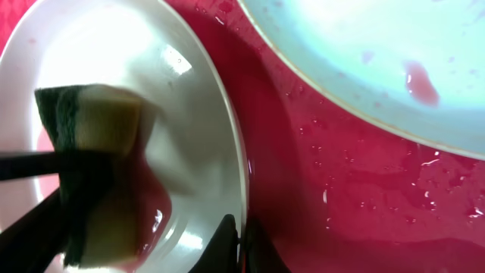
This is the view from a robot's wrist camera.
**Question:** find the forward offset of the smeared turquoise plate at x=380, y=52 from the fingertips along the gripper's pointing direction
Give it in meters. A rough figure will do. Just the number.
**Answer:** 0.01

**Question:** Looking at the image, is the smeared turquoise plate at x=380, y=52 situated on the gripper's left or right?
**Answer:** right

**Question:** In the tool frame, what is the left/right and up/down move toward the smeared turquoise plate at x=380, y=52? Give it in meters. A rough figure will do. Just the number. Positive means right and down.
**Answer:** 0.05, -0.06

